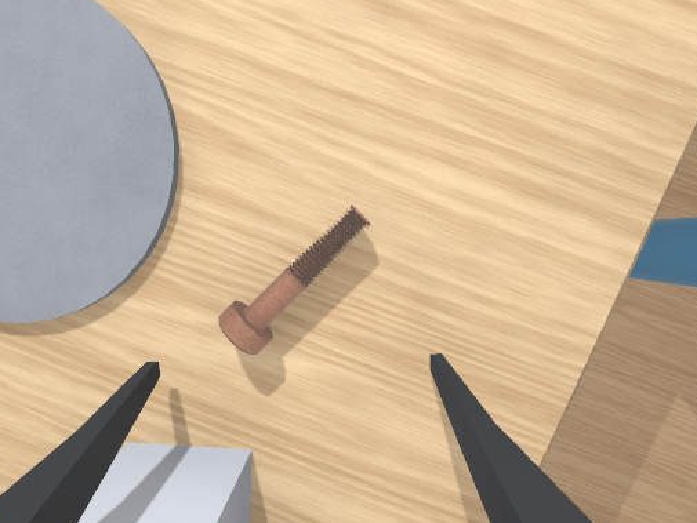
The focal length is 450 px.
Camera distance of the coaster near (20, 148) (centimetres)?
12.5 cm
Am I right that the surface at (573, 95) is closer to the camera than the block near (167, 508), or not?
Nope
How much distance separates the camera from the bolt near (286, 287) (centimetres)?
11.8 cm
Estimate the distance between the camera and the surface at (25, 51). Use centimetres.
12.3 cm
